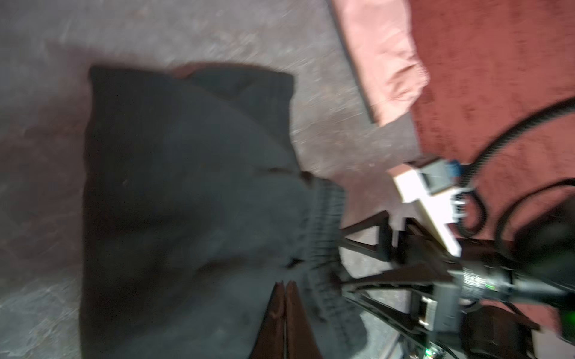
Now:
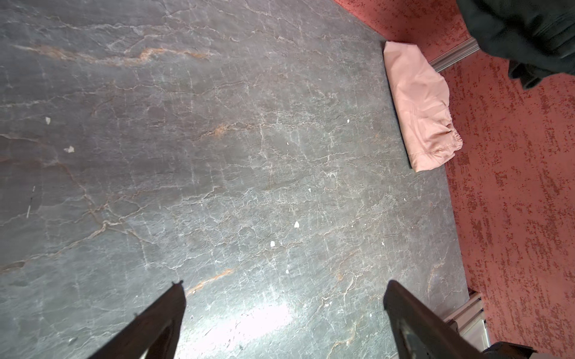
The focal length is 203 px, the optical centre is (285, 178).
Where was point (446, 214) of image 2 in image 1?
hidden
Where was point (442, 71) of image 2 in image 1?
out of view
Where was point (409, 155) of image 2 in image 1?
[370, 107]
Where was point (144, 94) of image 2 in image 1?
out of view
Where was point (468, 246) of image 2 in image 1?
hidden
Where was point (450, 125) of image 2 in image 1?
[413, 56]
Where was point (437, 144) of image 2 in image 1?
[401, 84]
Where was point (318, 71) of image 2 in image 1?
[213, 0]
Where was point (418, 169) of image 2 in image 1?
[382, 122]
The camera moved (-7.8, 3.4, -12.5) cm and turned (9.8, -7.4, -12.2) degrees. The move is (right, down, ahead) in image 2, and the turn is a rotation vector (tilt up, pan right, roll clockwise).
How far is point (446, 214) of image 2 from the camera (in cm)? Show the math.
In image 1: hidden, so can't triangulate
Depth by eye ≈ 60.2 cm
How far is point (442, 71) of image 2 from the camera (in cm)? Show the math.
In image 1: out of view, so can't triangulate
Depth by eye ≈ 73.6 cm
